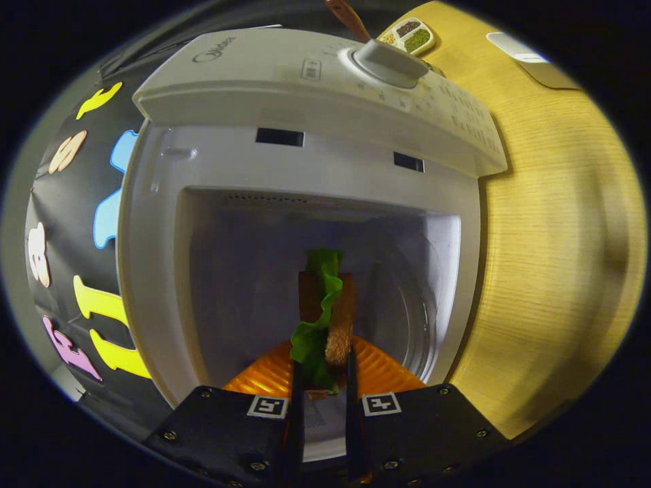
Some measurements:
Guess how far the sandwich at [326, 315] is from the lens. 110 mm.
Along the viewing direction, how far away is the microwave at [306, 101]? 65 mm.
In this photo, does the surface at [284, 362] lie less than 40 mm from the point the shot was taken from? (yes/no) No.
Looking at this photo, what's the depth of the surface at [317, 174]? 88 mm.
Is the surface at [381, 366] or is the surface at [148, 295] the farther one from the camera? The surface at [381, 366].
